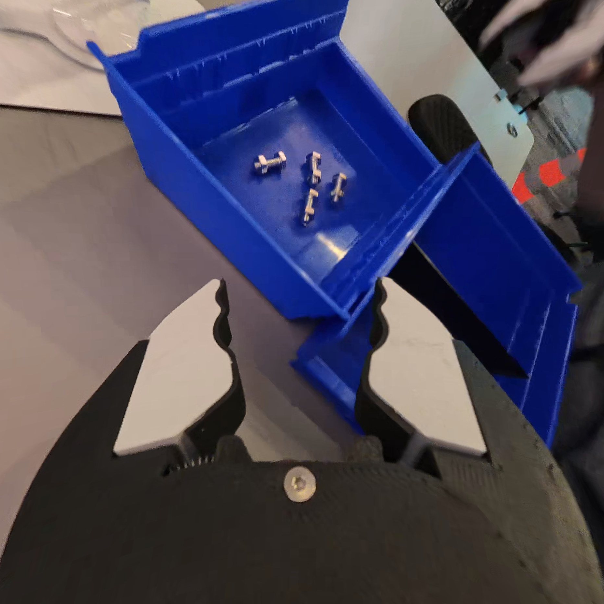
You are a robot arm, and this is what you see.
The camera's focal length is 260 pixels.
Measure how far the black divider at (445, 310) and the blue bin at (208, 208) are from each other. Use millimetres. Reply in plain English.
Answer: The real-world distance between the black divider at (445, 310) and the blue bin at (208, 208) is approximately 267 mm.
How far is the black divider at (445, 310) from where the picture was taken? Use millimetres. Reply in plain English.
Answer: From the viewpoint of this photo, the black divider at (445, 310) is 299 mm away.
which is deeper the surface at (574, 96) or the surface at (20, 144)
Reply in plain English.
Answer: In terms of distance to the camera, between the surface at (574, 96) and the surface at (20, 144) the larger belongs to the surface at (574, 96).
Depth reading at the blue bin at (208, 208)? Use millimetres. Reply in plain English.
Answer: From the viewpoint of this photo, the blue bin at (208, 208) is 192 mm away.
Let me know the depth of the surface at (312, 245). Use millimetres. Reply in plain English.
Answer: Seen from the camera, the surface at (312, 245) lies at a depth of 293 mm.
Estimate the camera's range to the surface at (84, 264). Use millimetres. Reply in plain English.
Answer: The depth of the surface at (84, 264) is 204 mm.
